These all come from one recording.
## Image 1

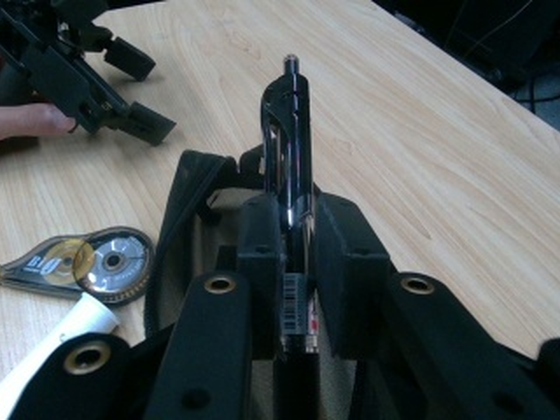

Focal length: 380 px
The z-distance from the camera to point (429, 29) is 143.4 centimeters.
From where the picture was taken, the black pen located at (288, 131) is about 12.5 centimeters away.
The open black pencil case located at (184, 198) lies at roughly 18.2 centimeters from the camera.
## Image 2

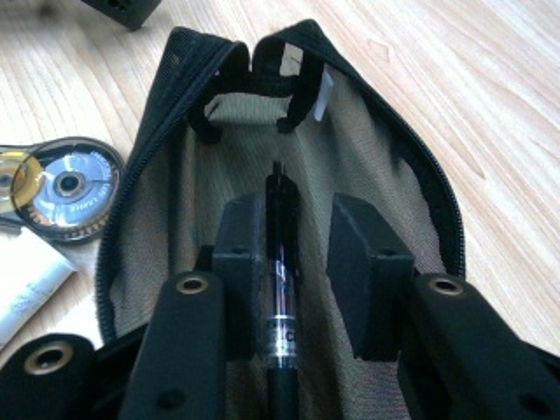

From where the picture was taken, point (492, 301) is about 18.1 centimeters away.
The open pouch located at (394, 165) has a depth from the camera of 12.2 centimeters.
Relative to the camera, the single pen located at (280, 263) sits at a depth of 16.2 centimeters.
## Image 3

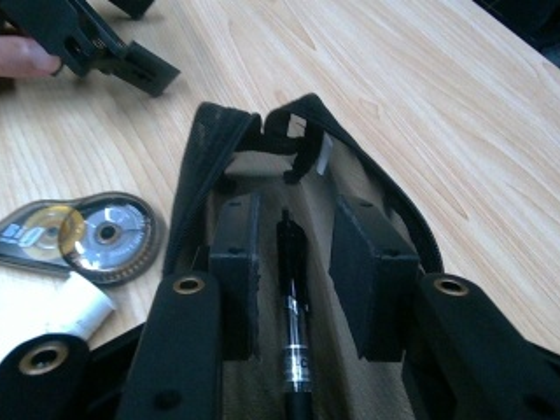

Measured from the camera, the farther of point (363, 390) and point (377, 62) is point (377, 62).
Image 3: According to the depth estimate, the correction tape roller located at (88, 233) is 18.5 centimeters from the camera.
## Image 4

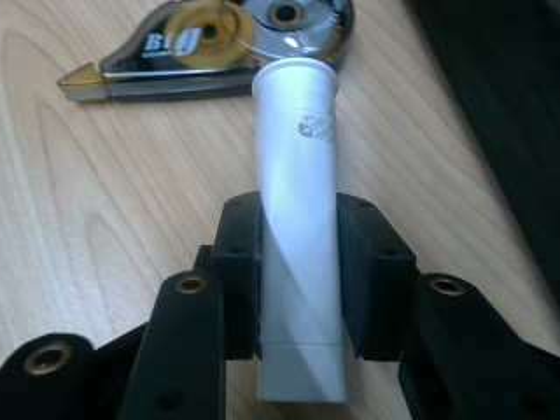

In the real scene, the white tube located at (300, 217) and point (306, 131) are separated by 2.2 centimeters, point to point.
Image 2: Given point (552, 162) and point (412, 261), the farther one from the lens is point (552, 162).
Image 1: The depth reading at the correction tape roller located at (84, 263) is 22.0 centimeters.
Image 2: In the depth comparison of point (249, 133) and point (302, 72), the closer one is point (302, 72).
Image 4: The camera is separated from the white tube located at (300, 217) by 8.9 centimeters.
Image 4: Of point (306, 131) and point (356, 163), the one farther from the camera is point (356, 163).
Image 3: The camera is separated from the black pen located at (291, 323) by 18.0 centimeters.
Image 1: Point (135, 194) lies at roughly 27.1 centimeters from the camera.
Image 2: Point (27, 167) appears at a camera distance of 15.9 centimeters.
